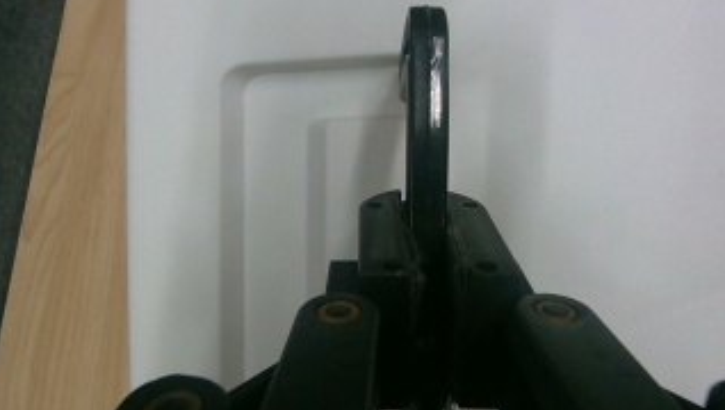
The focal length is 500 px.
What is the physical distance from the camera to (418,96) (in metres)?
0.09

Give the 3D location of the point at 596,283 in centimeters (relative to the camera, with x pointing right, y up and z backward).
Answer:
(7.4, -2.5, -15.4)

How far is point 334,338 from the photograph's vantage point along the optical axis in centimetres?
6.8

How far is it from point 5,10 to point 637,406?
5.006 ft

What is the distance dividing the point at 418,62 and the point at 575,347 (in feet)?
0.18

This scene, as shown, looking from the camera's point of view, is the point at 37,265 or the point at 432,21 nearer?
the point at 432,21

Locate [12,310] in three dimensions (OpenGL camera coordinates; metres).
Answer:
(-0.258, -0.078, -0.364)

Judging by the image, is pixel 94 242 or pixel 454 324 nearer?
pixel 454 324

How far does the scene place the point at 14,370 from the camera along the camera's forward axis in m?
0.36

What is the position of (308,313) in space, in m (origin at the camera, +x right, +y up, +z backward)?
(-0.008, -0.016, -0.073)

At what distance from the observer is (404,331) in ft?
0.26

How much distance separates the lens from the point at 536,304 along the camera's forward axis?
74 millimetres

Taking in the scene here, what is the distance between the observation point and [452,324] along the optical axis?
0.261 feet

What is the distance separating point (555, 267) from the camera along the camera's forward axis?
157 mm

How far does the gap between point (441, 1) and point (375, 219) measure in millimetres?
99

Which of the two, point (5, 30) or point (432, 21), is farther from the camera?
point (5, 30)

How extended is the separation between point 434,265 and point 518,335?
2.4cm

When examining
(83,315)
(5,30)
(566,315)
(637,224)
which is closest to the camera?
(566,315)

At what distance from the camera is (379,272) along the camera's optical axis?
0.08 m

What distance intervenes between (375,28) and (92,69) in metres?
0.29

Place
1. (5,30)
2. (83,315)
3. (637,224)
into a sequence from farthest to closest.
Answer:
1. (5,30)
2. (83,315)
3. (637,224)

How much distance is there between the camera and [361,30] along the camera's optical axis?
168 millimetres

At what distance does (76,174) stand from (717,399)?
398 mm
